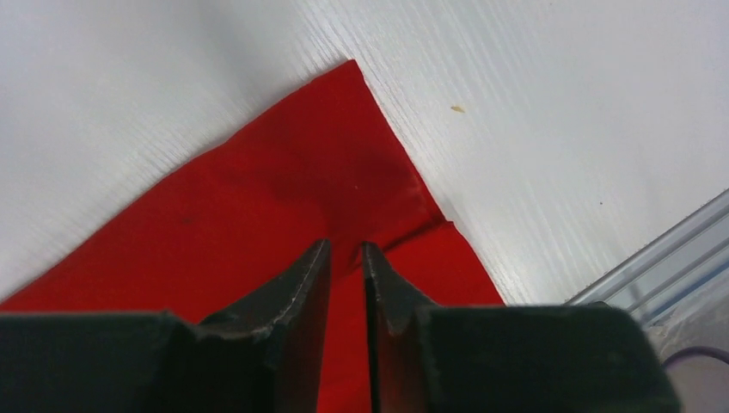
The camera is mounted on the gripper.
side offset the flat red cloth at (284, 198) (centimetres) = 3.4 to the left
gripper advance to level with the flat red cloth at (284, 198) (centimetres) = 4.5
